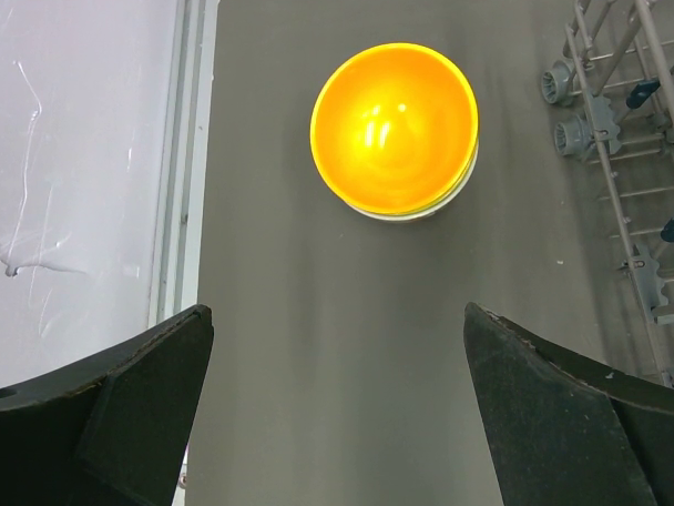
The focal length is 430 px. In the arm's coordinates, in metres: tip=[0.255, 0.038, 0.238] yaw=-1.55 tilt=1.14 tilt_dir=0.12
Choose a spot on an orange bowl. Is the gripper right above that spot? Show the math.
Orange bowl: pixel (395, 114)
Spot straight below the gripper: (398, 347)
Offset right in the picture: about 0.012 m
Offset up in the picture: about 0.159 m
Picture right, in the arm's axes = (cos(yaw), sin(yaw)) = (cos(-1.55), sin(-1.55)) = (0.021, -1.000)
Picture up, in the arm's axes = (-sin(yaw), cos(yaw)) = (1.000, 0.021)
Move = offset right * picture right + offset up * picture up = 0.012 * (0.021, -1.000) + 0.159 * (1.000, 0.021) = (0.159, -0.009) m
New position = tip + move = (0.255, 0.038) + (0.159, -0.009) = (0.414, 0.029) m
Length of the move = sqrt(0.159^2 + (-0.009)^2) = 0.159 m
Lined up (within 0.02 m)? 0.159 >= 0.02, so no
